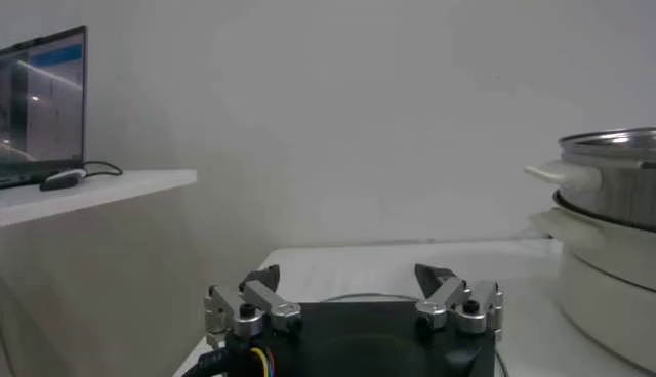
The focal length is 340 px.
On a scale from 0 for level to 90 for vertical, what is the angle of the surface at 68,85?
76 degrees

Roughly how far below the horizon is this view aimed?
11 degrees

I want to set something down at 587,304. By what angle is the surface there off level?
87 degrees

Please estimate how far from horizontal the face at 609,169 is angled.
87 degrees

